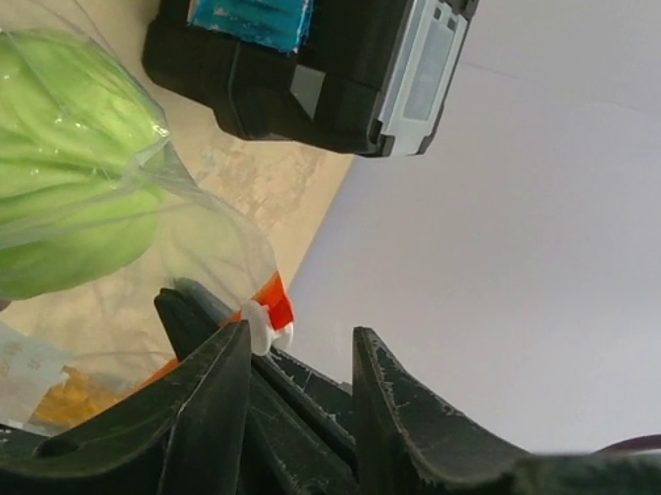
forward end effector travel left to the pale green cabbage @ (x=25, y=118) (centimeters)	6
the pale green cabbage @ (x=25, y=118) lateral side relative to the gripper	left
